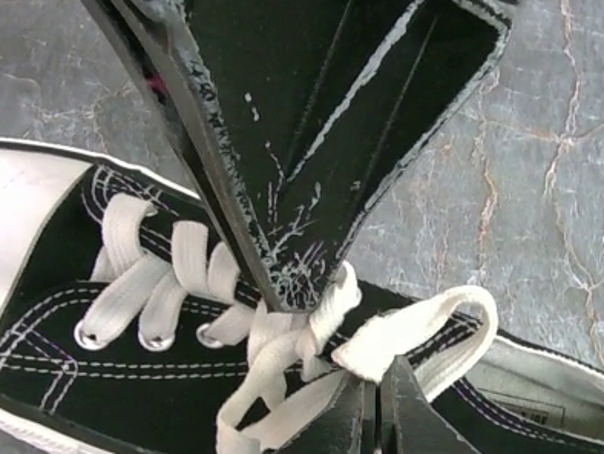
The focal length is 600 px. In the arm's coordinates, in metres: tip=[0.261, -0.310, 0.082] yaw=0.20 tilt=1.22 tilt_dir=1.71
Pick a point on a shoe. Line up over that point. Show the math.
Shoe: at (29, 250)
Going straight down, the gripper lands at: (352, 412)
Gap right in the image ≈ -0.096 m
Gap up in the image ≈ 0.036 m
Image right, in the arm's axes = (cos(yaw), sin(yaw)) = (cos(0.20), sin(0.20)) = (0.980, 0.199)
Image up, in the arm's axes = (-sin(yaw), cos(yaw)) = (-0.199, 0.980)
Move = gap right × image right + gap up × image up = -0.096 × (0.980, 0.199) + 0.036 × (-0.199, 0.980) = (-0.101, 0.016) m
New position = tip + move = (0.261, -0.310) + (-0.101, 0.016) = (0.160, -0.294) m
Distance to move = √((-0.101)² + 0.016²) = 0.102 m
Lined up already (within 0.02 m)? 0.102 ≥ 0.02, so no
